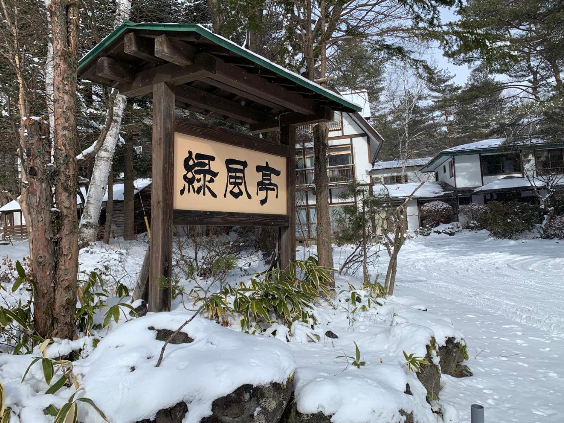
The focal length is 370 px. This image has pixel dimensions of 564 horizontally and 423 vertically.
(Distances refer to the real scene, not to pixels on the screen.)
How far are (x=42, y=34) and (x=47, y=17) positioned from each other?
0.38 metres

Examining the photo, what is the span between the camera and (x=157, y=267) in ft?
11.7

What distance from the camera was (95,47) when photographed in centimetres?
380

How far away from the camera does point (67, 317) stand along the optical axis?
9.97 ft

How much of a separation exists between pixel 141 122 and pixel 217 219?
8.53m

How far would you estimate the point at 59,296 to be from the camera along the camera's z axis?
2996 millimetres

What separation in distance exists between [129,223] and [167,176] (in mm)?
13816

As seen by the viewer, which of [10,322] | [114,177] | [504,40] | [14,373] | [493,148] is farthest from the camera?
[493,148]

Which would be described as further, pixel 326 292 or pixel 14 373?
pixel 326 292

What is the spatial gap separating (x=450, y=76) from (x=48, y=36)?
34.1 meters

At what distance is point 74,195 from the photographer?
10.3ft

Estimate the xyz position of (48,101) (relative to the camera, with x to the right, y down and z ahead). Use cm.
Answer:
(-408, -192, 635)

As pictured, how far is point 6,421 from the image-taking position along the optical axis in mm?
2033

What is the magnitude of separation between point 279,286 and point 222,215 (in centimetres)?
107

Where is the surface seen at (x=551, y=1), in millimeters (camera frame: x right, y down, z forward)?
(10312, -8025, 14175)

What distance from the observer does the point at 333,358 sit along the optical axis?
340 centimetres

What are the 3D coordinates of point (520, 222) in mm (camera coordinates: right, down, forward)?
(10885, 492, 16945)

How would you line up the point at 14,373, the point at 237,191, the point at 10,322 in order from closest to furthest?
the point at 14,373, the point at 10,322, the point at 237,191

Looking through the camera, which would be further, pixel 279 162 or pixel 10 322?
pixel 279 162

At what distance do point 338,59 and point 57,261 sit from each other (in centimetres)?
732

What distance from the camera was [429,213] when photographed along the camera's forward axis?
22651mm

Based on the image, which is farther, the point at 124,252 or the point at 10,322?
the point at 124,252

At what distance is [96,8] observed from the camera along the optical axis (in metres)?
8.74
